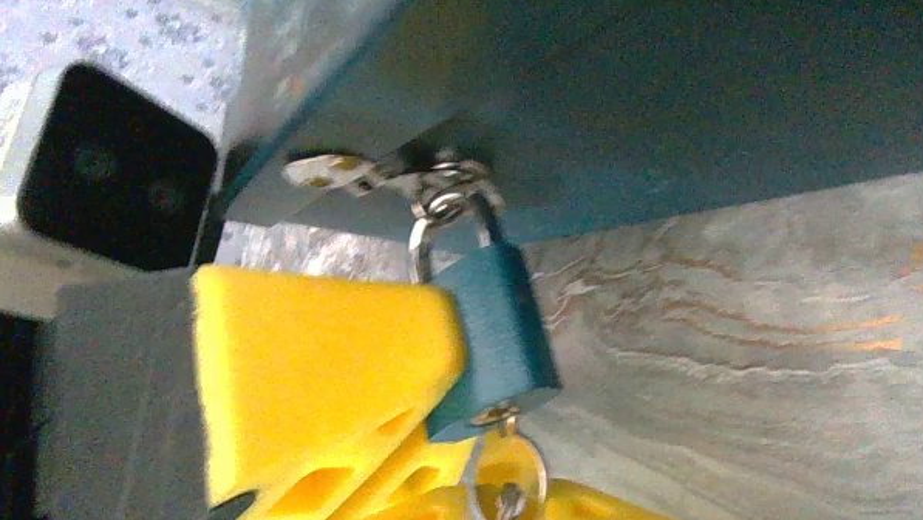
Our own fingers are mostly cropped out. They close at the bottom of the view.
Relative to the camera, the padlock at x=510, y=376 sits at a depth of 86 millimetres.
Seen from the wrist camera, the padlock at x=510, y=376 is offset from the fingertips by 1 millimetre to the right.
